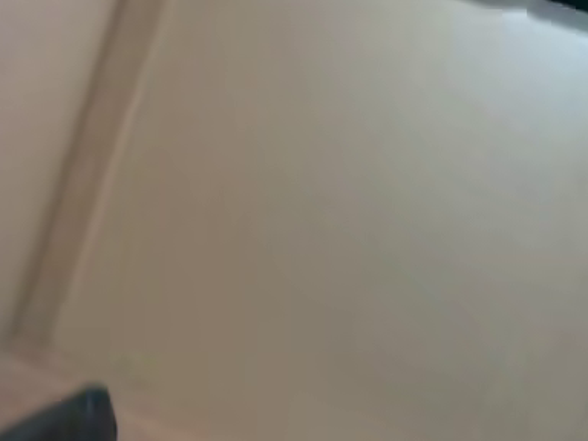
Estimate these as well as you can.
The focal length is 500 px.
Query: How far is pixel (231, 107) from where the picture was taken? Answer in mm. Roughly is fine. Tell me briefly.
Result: It's roughly 769 millimeters from the lens.
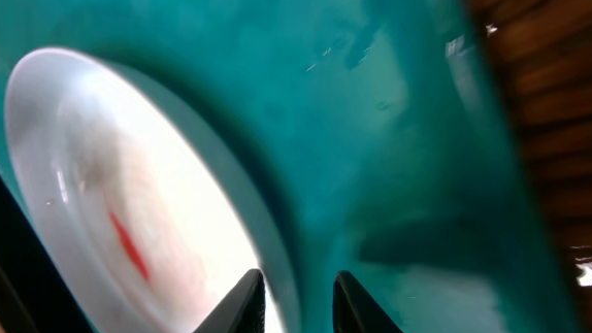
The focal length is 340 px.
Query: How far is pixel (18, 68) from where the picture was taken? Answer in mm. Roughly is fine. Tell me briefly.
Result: It's roughly 156 millimeters from the lens.
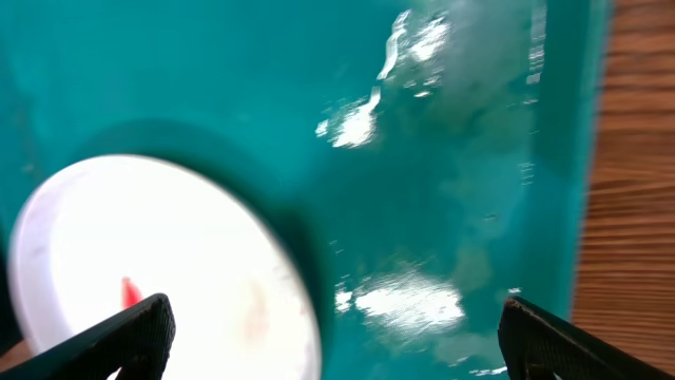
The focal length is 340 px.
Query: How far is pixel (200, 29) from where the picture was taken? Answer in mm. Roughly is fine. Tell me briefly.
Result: It's roughly 159 millimeters from the lens.
